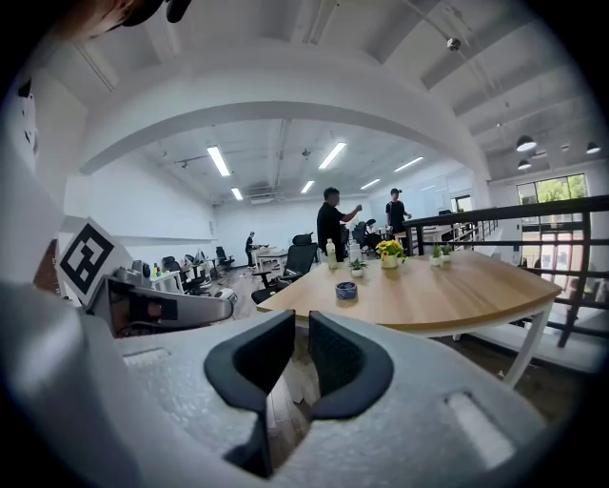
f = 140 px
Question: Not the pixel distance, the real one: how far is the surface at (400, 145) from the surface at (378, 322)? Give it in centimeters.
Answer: 516.1 cm or so.

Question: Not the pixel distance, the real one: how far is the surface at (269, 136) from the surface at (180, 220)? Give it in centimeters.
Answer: 337.4 cm or so.

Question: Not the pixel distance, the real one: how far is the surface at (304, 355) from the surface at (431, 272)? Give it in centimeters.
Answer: 115.8 cm or so.

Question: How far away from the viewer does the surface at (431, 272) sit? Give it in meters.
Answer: Roughly 0.585 m from the viewpoint.

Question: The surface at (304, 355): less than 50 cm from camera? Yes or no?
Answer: No.

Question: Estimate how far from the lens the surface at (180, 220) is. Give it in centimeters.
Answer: About 341.4 cm from the camera.

